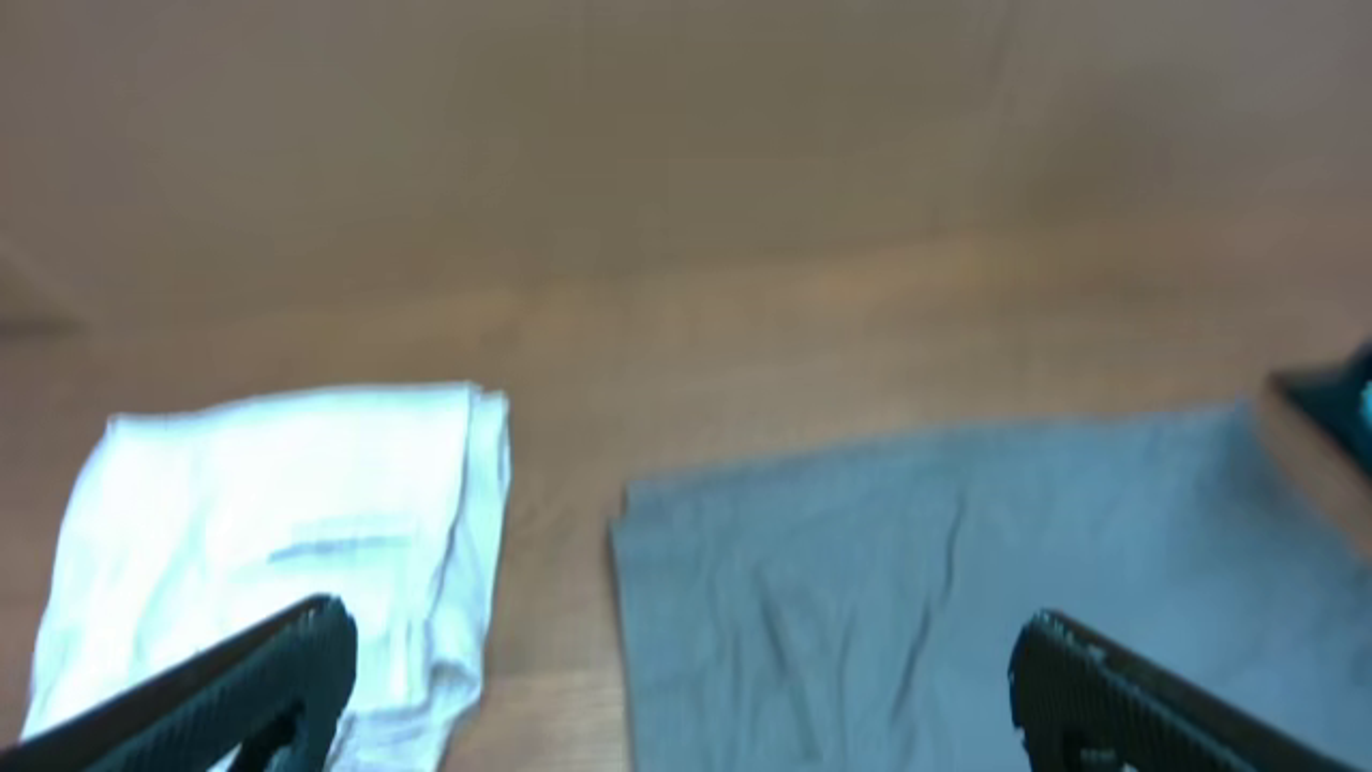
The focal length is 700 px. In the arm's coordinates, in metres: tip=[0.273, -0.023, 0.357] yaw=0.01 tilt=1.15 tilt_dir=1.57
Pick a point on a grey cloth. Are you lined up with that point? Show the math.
Grey cloth: pixel (841, 571)
Going straight down, the gripper lands: below the image
Gap right in the image ≈ 0.116 m
Gap up in the image ≈ 0.180 m
Image right, in the arm's axes = (cos(yaw), sin(yaw)) = (cos(0.01), sin(0.01)) = (1.000, 0.010)
Image up, in the arm's axes = (-sin(yaw), cos(yaw)) = (-0.010, 1.000)
Move = gap right × image right + gap up × image up = 0.116 × (1.000, 0.010) + 0.180 × (-0.010, 1.000) = (0.114, 0.181) m
Target = tip + move = (0.273, -0.023) + (0.114, 0.181) = (0.387, 0.158) m
Length of the move = √(0.114² + 0.181²) = 0.214 m
Lined up (within 0.02 m)? 0.214 ≥ 0.02, so no
